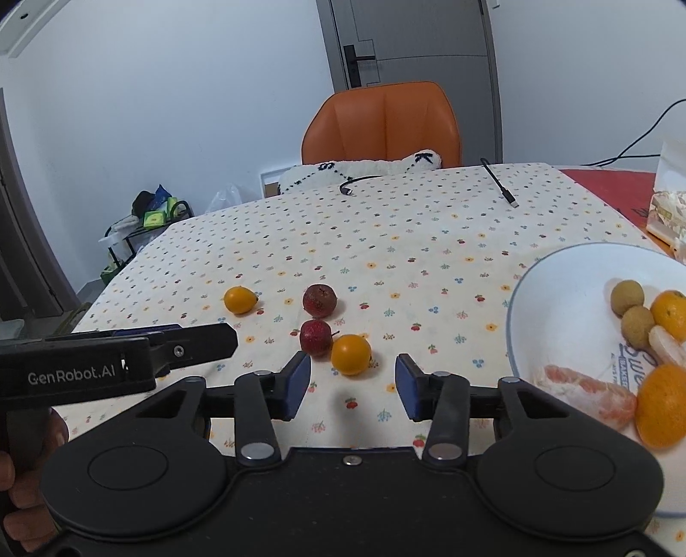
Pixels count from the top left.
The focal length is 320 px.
For this image, determine the depth of the point at column 409, row 374. Use centimetres. Leave out the unit.
10.2
What depth would a depth sensor at the camera report for the table at column 429, row 240 in centimetres? Leave out the unit.
31.0
Can you measure the table at column 429, row 240 to the orange at column 350, row 354 in centimetres? Leave out the unit.
17.1
In this picture, how far from the camera is the orange at column 350, row 354 in centimetres? Leave out the unit.
18.3
Estimate the camera's range to the point at column 285, row 11. Use centimetres. Leave out the unit.
115.1
Is the point at column 407, row 25 more than 60 centimetres from where the picture was taken? True or false?
True
Which one is farther, camera-wise: the point at column 348, row 115 or the point at column 207, row 103?
point at column 207, row 103
depth check: the point at column 371, row 420 vs the point at column 426, row 364, which is farther
point at column 426, row 364
